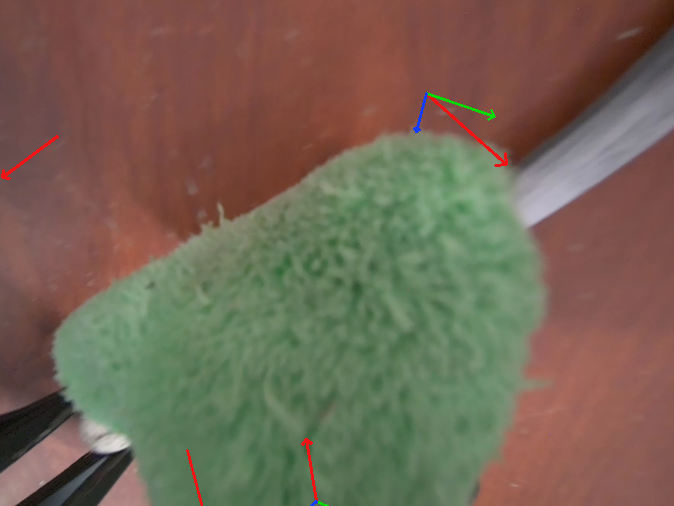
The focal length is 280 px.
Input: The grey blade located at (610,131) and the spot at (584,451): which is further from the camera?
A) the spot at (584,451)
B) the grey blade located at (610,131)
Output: A
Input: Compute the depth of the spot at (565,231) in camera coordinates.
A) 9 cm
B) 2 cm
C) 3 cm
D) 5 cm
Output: A
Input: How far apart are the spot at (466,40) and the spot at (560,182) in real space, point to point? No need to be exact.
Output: 4 cm
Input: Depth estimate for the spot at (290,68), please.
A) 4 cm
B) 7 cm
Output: B
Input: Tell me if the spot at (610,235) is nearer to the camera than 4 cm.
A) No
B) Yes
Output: A
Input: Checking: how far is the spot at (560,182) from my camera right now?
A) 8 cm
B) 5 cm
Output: A
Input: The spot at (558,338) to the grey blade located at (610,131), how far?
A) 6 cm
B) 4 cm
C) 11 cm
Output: A
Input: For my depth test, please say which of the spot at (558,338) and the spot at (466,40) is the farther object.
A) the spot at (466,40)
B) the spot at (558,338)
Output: B
